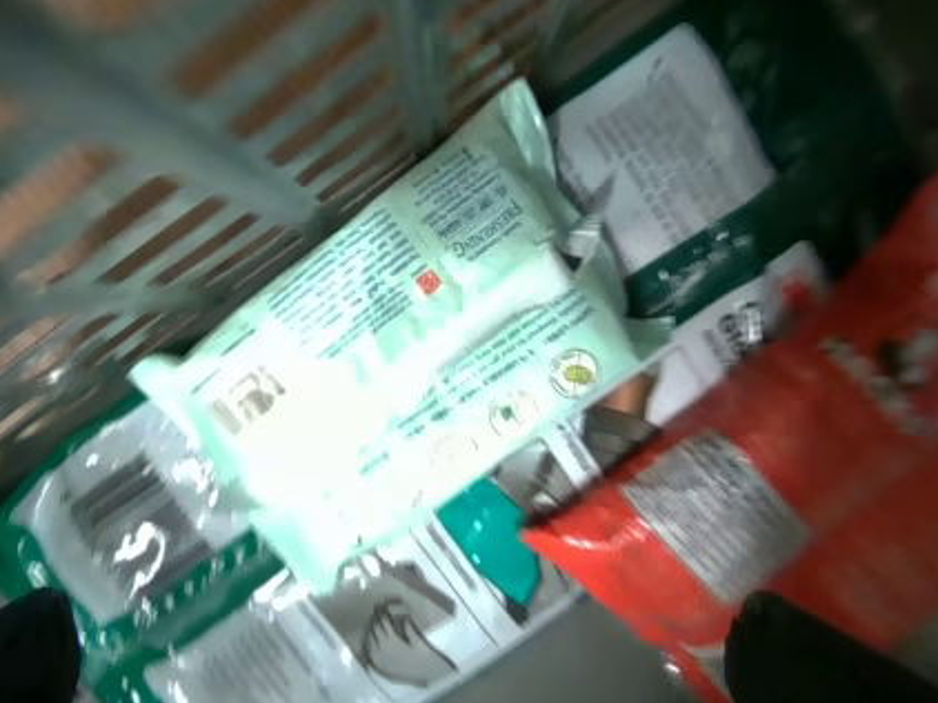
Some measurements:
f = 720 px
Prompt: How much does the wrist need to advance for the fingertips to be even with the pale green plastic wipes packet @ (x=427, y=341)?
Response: 4.1 inches.

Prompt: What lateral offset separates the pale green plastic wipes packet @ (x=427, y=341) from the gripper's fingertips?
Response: Right by 0.3 inches.

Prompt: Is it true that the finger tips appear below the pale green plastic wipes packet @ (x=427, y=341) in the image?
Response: Yes.

